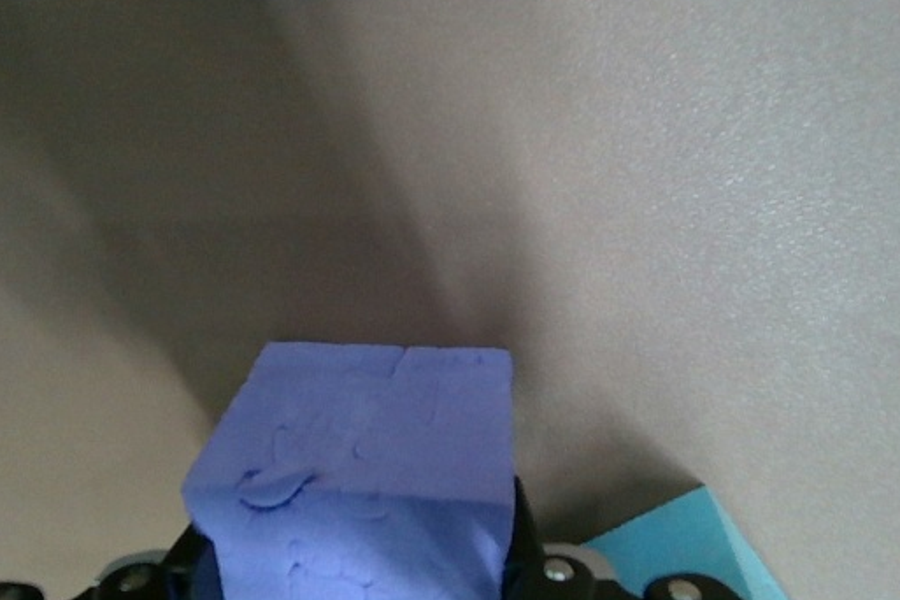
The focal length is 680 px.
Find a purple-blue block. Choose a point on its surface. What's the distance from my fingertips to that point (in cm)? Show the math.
Where the fingertips would meet: at (370, 504), depth ≈ 16.4 cm
Purple-blue block: at (350, 483), depth ≈ 11.6 cm
Ahead = object depth - fingertip depth = 11.6 - 16.4 = -4.8 cm
Right of the fingertips ≈ 0.0 cm
Down from the fingertips ≈ -2.1 cm
Total distance = sqrt(ahead^2 + right^2 + down^2) = sqrt((-4.8)^2 + 0.0^2 + (-2.1)^2) = 5.2 cm
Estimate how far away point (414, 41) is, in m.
0.144
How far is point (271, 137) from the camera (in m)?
0.155
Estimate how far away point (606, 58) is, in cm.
14.1
